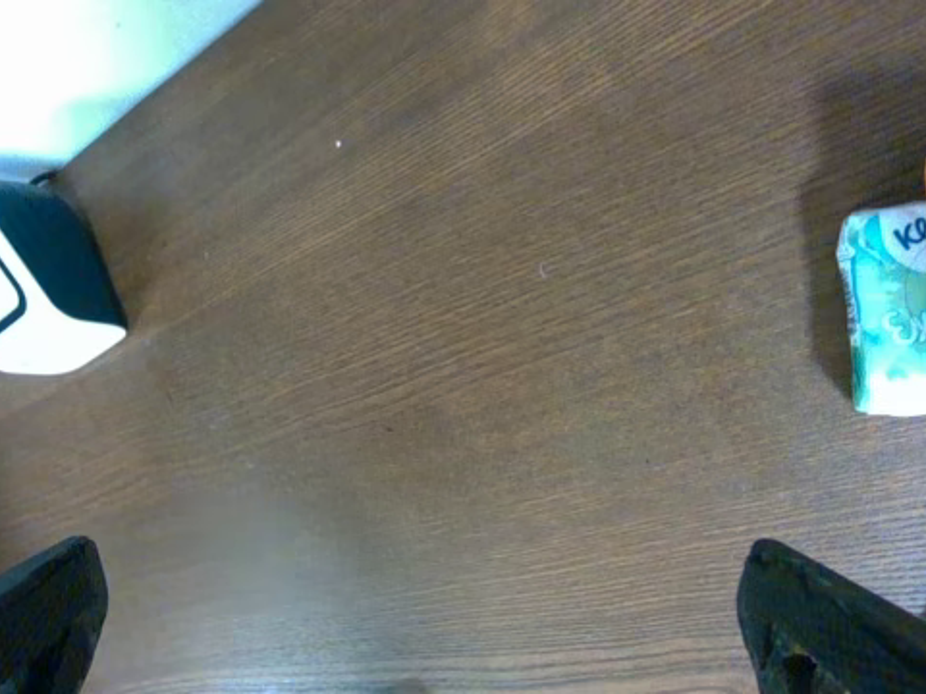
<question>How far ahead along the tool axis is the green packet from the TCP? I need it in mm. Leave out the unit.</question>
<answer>123</answer>
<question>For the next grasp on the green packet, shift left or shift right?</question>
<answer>right</answer>
